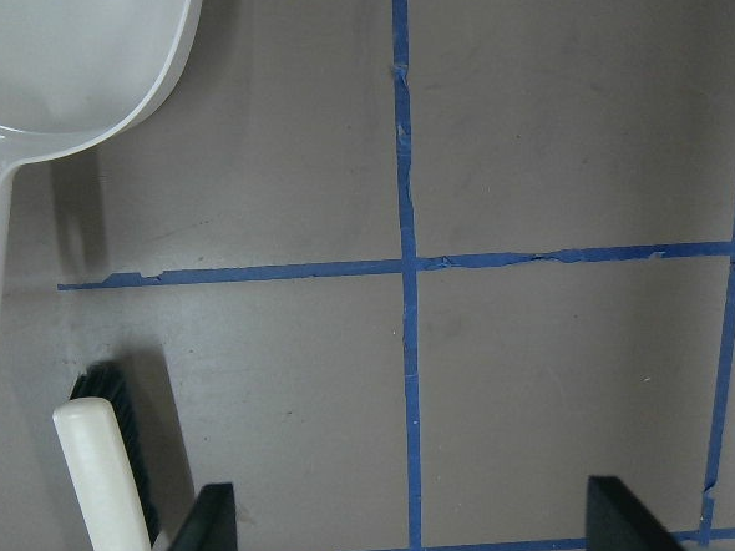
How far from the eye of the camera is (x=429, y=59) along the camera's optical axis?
0.384 metres

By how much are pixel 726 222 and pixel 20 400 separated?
53.4 centimetres

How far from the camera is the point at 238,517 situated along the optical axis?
0.457 metres

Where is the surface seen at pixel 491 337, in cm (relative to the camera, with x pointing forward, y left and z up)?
(42.9, -9.2, -4.6)

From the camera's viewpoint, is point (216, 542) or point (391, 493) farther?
point (391, 493)

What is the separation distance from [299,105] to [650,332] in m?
0.303

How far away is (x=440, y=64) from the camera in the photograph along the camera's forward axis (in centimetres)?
38.5

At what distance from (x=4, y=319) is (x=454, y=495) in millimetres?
363

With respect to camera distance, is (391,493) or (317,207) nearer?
(317,207)

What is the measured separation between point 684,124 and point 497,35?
0.469 ft

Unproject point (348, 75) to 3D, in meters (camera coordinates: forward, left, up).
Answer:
(0.385, 0.013, 0.132)

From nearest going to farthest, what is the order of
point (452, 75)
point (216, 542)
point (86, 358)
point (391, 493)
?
1. point (216, 542)
2. point (452, 75)
3. point (86, 358)
4. point (391, 493)

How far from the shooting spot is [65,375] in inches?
16.82

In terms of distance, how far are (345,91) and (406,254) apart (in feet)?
0.389

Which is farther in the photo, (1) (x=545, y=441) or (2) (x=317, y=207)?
(1) (x=545, y=441)

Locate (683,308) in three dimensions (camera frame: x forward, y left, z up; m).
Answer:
(0.428, -0.233, -0.024)

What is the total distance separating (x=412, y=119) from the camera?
15.44 inches

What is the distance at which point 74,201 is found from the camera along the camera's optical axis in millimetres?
399

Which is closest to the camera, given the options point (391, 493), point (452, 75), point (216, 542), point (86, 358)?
point (216, 542)

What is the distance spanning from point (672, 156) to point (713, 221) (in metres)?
0.057

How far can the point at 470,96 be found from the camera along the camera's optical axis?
390 mm

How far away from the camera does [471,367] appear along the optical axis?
0.434m

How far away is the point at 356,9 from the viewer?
37.6 cm
